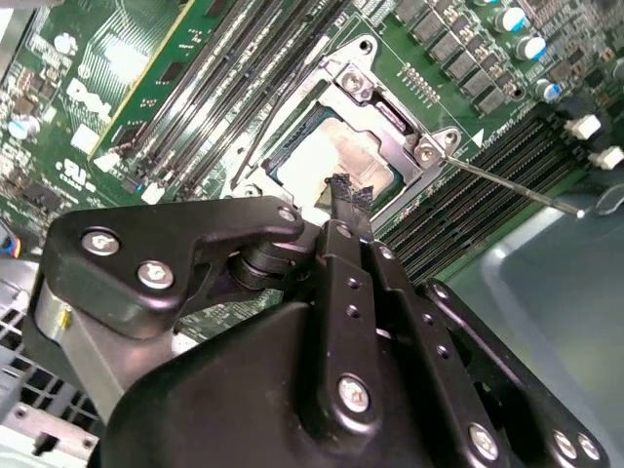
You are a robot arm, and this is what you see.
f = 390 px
Distance of the surface at (275, 114) relative to the surface at (621, 307)? A rough figure will do. Tell me briefly.
About 6 inches.
Distance of the surface at (580, 353) relative to the surface at (205, 256)? A rough figure will do. Tell me briefly.
About 6 inches.
Distance of the surface at (589, 449) relative to the surface at (541, 115)? A rough figure will do. Tell me briefly.
About 5 inches.
